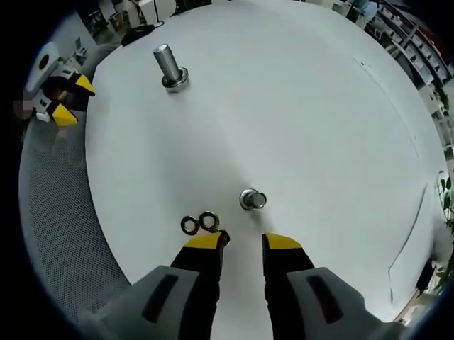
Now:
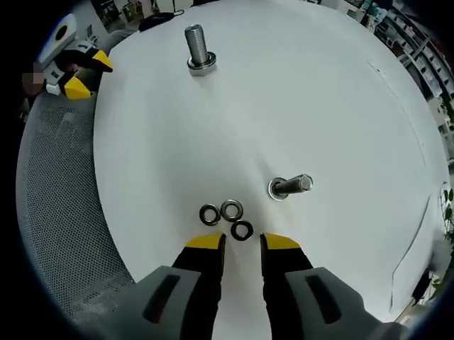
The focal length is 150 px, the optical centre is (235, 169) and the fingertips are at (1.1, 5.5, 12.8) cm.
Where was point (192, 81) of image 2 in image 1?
[168, 97]
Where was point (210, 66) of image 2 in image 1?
[183, 83]
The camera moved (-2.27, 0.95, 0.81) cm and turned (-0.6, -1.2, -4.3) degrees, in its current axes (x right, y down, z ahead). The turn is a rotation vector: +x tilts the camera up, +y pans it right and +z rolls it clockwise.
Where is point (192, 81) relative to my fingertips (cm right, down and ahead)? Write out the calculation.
Match in image 1: (168, 97)
Lens distortion: too large to triangulate
Estimated depth ≈ 15.9 cm
Right of the camera ≈ -5.4 cm
Down from the camera ≈ -11.1 cm
Offset = (right, down, depth) − fingertips = (-5.4, -11.1, 15.9) − (1.1, 5.5, 12.8) = (-6.5, -16.6, 3.1) cm
Between the fingers? no
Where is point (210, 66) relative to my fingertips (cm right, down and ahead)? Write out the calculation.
Match in image 1: (183, 83)
Lens distortion: too large to triangulate
Estimated depth ≈ 14.9 cm
Right of the camera ≈ -3.1 cm
Down from the camera ≈ -12.4 cm
Offset = (right, down, depth) − fingertips = (-3.1, -12.4, 14.9) − (1.1, 5.5, 12.8) = (-4.2, -17.9, 2.1) cm
Between the fingers? no
